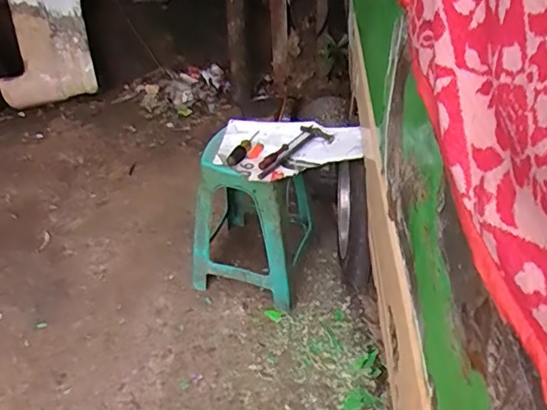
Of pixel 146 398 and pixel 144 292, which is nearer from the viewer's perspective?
pixel 146 398

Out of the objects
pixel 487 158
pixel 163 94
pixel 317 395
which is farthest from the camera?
pixel 163 94

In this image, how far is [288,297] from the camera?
1.608 m

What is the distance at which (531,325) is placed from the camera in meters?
0.424

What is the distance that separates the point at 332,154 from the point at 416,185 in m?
0.634

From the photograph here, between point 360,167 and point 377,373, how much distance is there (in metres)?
0.556

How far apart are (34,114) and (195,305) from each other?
1.410 meters

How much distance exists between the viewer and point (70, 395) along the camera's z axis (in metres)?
1.439

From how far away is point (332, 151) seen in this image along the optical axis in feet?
4.778

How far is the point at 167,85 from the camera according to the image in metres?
2.532

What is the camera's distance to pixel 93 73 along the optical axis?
8.383 ft

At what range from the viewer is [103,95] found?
2615 mm

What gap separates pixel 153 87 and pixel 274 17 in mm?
641

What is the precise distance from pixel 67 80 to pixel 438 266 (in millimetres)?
2235

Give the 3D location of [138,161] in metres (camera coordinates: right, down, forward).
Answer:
(-0.539, -0.174, 2.175)

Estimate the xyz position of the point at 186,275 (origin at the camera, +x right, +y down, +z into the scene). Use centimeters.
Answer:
(-27.6, 22.5, 173.6)

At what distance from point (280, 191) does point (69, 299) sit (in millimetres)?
773

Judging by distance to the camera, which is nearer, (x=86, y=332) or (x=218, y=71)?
(x=86, y=332)

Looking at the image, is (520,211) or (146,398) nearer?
(520,211)

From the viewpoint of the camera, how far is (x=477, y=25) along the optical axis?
0.617m

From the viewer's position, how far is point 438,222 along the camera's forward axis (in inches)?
27.54

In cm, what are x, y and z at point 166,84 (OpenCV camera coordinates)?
(-49.4, -55.9, 253.1)

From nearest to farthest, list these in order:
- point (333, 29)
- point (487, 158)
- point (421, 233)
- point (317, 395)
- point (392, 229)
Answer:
point (487, 158) → point (421, 233) → point (392, 229) → point (317, 395) → point (333, 29)
